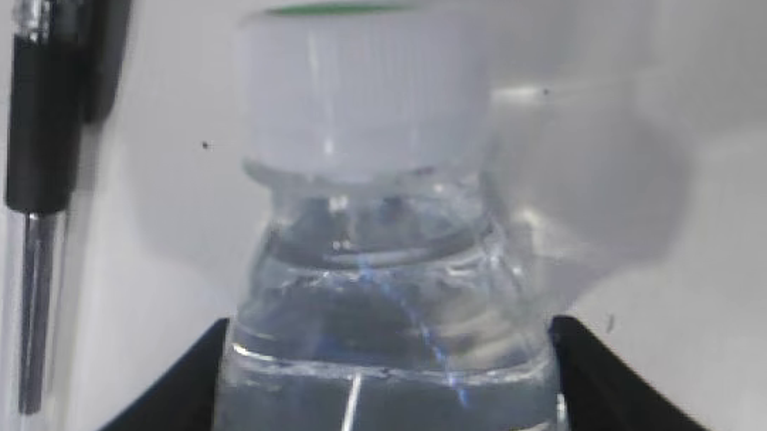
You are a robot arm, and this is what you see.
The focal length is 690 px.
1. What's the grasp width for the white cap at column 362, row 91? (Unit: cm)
2.9
